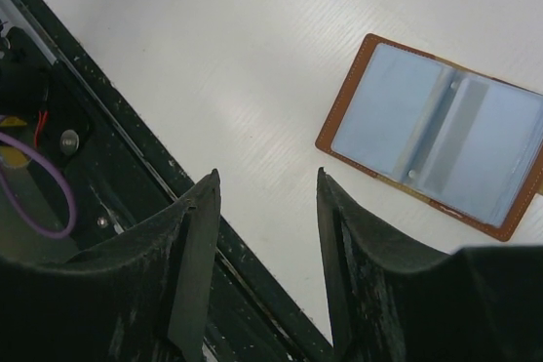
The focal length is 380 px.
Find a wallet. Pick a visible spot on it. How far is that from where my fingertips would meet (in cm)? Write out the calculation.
Where the fingertips would meet: pixel (267, 183), depth ≈ 14.9 cm
Wallet: pixel (468, 140), depth ≈ 27.1 cm
Ahead = object depth − fingertip depth = 27.1 − 14.9 = 12.2 cm
Right of the fingertips ≈ 13.8 cm
Down from the fingertips ≈ -1.4 cm
Straight-line distance = √(ahead² + right² + down²) = √(12.2² + 13.8² + (-1.4)²) = 18.5 cm
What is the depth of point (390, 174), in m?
0.29
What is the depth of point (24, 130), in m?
0.47
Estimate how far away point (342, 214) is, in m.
0.10
